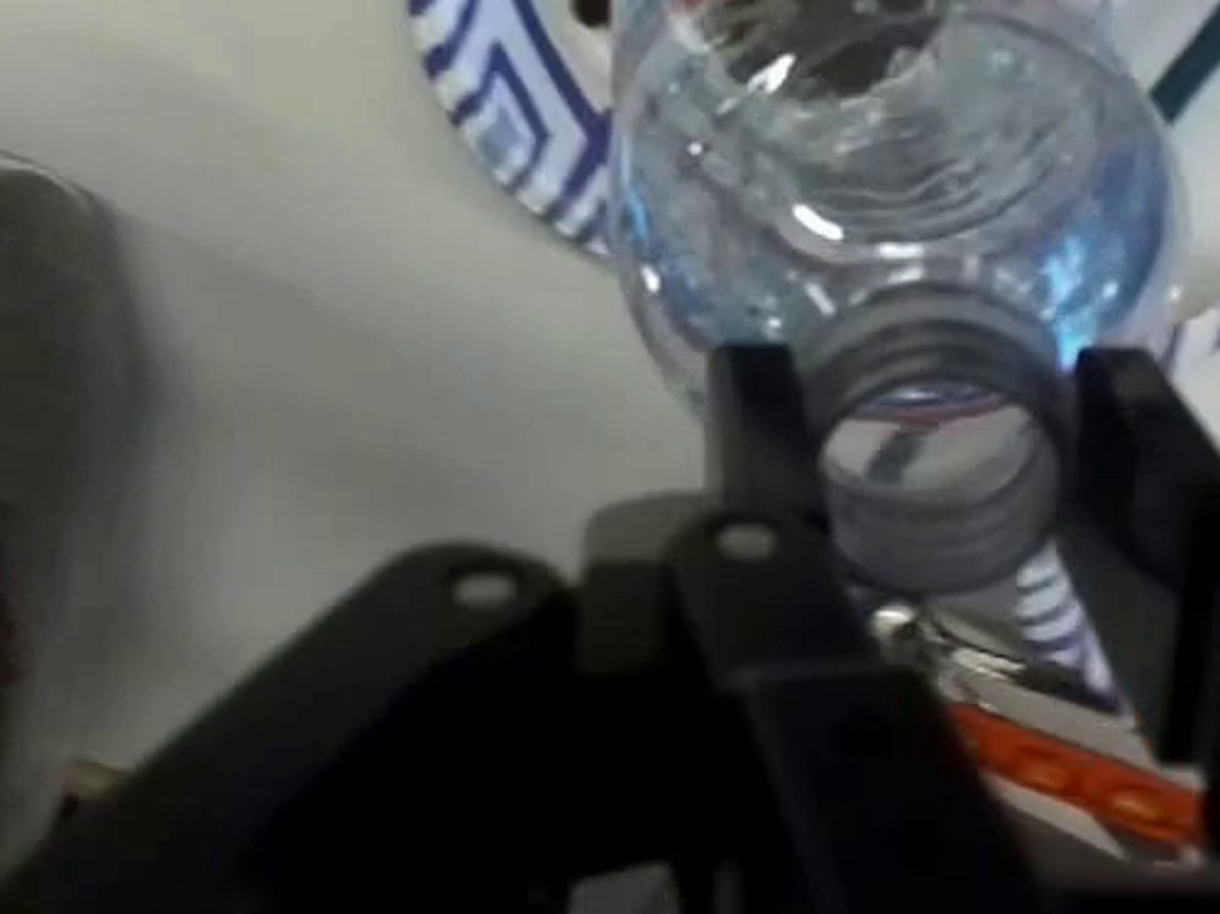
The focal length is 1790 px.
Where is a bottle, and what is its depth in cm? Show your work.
Pixel: (896, 191)
Endpoints: (625, 280), (1107, 25)
Size in pixels = √((1107 − 625)² + (280 − 25)²) = 545 px
Real size ≈ 6.1 cm
Distance = focal length × real size / size in pixels = 1790 × 6.1 / 545 = 20.0 cm
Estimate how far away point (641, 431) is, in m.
0.474
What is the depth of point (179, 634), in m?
0.526
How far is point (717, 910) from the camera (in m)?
0.108
